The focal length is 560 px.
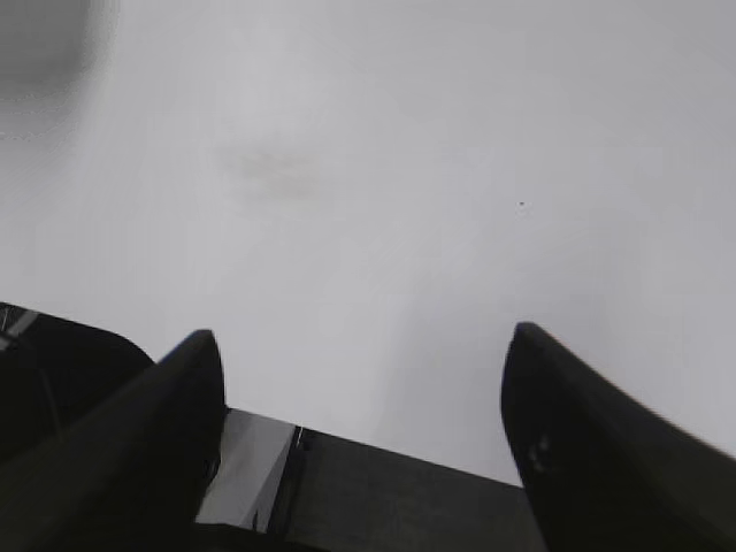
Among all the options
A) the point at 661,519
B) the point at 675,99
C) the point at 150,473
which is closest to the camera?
the point at 661,519

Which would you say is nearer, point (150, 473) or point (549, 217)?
point (150, 473)

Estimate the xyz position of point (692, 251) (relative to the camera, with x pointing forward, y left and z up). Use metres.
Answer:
(0.306, -0.174, 0.002)

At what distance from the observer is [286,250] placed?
0.309 metres

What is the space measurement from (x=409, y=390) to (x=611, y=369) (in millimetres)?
112

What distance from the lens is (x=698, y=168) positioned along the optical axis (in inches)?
11.86

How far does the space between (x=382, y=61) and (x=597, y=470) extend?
0.254 metres

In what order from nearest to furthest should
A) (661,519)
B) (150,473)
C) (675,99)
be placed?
(661,519) → (150,473) → (675,99)

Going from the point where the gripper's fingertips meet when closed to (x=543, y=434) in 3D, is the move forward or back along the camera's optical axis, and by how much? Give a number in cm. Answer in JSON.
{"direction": "back", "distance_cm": 2.1}

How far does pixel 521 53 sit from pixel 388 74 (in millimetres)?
70

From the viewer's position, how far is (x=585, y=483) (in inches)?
3.36

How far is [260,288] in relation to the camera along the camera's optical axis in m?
0.312

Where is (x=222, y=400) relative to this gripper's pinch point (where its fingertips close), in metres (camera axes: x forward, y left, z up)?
(0.005, 0.032, -0.007)

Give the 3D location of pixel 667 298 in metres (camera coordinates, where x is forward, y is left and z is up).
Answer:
(0.309, -0.161, -0.024)

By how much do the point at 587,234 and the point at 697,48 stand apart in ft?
0.357

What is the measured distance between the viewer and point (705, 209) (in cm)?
30.4

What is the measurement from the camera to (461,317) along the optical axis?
0.312 meters

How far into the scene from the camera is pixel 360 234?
30.8 cm

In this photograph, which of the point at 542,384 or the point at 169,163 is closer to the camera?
the point at 542,384

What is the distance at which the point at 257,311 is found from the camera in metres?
0.313

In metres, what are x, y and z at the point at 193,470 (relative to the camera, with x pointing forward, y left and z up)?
(0.105, 0.033, -0.040)

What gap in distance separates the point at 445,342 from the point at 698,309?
0.453ft

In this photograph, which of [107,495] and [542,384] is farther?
[542,384]

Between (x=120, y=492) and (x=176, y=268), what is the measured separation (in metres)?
0.249

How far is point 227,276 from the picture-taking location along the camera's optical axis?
31.1 centimetres

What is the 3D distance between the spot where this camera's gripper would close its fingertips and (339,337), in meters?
0.194

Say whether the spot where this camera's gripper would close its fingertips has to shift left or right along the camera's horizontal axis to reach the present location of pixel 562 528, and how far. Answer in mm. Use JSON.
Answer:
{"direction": "right", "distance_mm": 33}
